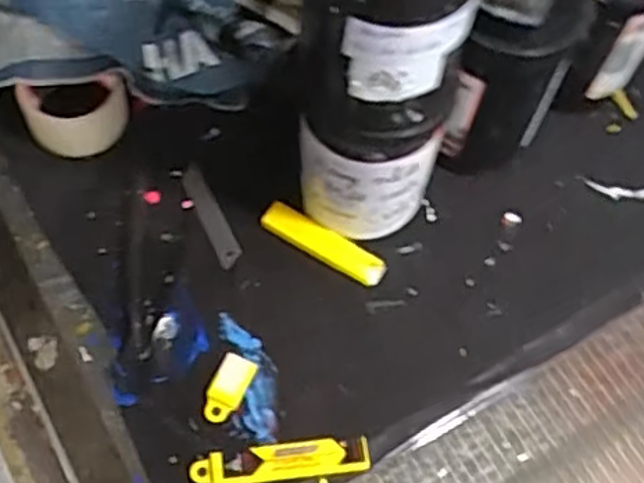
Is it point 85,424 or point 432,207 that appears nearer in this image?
point 432,207

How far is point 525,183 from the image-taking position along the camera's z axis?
740 mm

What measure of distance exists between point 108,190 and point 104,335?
143mm

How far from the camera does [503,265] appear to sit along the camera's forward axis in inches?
27.48

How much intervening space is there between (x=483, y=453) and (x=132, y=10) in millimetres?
470

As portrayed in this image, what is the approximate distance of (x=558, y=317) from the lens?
667 millimetres

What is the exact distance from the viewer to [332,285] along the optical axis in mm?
670

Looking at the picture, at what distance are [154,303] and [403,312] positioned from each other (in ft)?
0.660

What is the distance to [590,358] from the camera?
0.660 m

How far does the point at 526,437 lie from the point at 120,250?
1.158 ft

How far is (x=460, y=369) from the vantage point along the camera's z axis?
0.648 m

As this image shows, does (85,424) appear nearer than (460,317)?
No

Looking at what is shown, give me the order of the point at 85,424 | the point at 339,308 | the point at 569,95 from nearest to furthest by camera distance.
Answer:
the point at 339,308
the point at 569,95
the point at 85,424

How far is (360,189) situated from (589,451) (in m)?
0.261

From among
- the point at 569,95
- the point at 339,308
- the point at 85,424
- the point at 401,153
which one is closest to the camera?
the point at 401,153

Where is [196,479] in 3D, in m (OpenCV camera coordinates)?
(-0.091, 0.172, 0.581)

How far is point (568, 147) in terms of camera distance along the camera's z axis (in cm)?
76.9

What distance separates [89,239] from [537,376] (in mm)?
380

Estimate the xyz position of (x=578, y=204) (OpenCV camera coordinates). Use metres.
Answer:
(0.225, -0.032, 0.737)

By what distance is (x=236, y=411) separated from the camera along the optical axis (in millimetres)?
609

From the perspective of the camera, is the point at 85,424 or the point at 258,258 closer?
the point at 258,258

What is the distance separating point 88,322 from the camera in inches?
25.11

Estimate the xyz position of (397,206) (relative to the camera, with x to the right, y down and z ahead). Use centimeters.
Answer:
(6.0, -2.8, 66.1)
